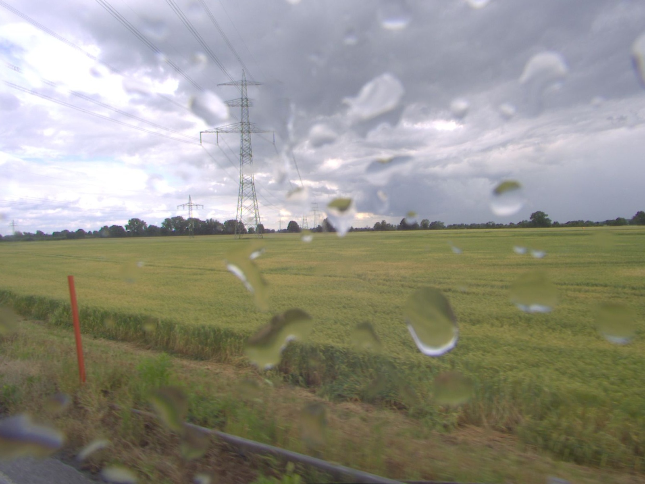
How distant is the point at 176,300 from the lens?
46.3 ft

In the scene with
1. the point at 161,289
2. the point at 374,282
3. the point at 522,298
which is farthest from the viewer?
the point at 374,282

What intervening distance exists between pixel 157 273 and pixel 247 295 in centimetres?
1352

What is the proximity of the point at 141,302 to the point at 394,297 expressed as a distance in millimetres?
8825

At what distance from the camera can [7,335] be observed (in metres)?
7.20

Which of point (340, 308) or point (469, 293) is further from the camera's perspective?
point (469, 293)

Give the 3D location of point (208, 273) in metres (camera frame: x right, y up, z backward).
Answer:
(-7.49, -2.00, -26.55)

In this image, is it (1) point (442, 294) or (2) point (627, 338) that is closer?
(2) point (627, 338)

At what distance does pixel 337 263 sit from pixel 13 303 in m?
20.4

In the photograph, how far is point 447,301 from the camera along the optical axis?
13.1m

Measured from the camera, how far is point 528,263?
88.3 ft

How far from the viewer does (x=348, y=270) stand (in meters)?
25.2

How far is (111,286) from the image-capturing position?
1909 cm

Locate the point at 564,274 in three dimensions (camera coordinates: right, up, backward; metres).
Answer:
(12.73, -1.67, -20.03)

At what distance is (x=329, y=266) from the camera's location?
2951cm

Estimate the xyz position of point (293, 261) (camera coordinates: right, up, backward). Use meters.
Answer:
(-2.53, -1.72, -35.62)

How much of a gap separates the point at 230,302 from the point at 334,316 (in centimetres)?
436

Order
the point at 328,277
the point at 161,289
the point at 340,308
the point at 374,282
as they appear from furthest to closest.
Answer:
the point at 328,277 → the point at 374,282 → the point at 161,289 → the point at 340,308

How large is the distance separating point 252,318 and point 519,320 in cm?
698

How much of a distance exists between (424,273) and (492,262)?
10167 millimetres

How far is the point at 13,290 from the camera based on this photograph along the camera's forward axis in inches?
670

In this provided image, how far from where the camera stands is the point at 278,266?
2995 centimetres

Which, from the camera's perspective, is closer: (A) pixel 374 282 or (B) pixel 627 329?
(B) pixel 627 329
